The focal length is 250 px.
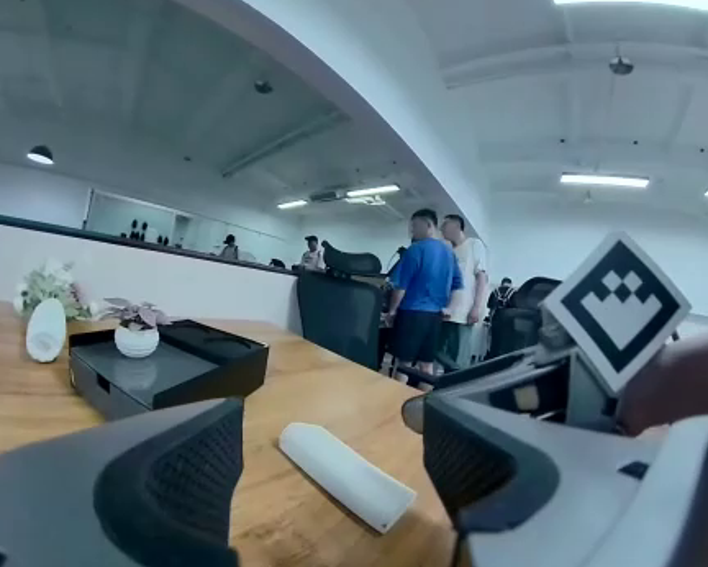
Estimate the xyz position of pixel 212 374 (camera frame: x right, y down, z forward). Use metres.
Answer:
(-0.176, 0.116, 0.271)

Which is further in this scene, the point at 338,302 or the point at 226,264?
the point at 338,302

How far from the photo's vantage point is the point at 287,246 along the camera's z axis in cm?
570.0

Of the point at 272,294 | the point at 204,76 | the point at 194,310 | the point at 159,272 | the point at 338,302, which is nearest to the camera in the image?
the point at 159,272

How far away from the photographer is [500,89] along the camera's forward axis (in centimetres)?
222.5

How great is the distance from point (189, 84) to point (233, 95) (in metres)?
0.67

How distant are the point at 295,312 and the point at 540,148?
4.18m

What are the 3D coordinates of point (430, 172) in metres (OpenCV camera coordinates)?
(0.717, -1.024, 2.157)

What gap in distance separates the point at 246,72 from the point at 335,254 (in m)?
3.06

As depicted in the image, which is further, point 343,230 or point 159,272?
point 343,230

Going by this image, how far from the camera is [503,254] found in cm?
432.6

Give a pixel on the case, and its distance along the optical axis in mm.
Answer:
(344,472), 229 mm

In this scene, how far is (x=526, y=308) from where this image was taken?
94.2 cm

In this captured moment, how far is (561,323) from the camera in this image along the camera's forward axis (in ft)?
0.38

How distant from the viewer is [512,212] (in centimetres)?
429.2

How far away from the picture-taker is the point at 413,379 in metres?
1.11

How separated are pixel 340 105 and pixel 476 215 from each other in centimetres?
283.1

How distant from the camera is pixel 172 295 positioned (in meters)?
0.67
